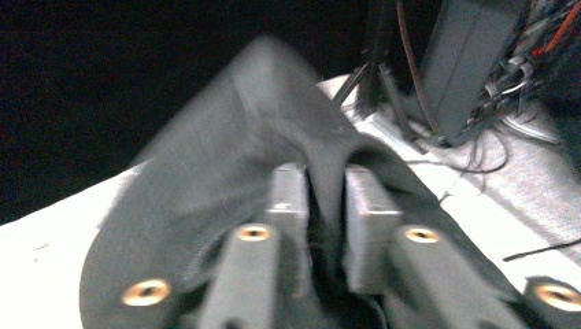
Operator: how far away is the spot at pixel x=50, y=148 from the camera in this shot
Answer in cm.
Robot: I'd say 91.8 centimetres.
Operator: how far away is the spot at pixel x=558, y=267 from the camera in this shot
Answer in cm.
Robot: I'd say 100.4 centimetres.
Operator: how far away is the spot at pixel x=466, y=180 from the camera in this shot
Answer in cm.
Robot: I'd say 124.8 centimetres.
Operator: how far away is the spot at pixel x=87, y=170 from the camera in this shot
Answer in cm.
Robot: I'd say 103.6 centimetres.
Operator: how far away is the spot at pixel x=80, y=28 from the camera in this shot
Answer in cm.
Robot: I'd say 77.9 centimetres.
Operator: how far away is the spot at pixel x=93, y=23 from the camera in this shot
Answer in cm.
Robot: I'd say 79.0 centimetres.
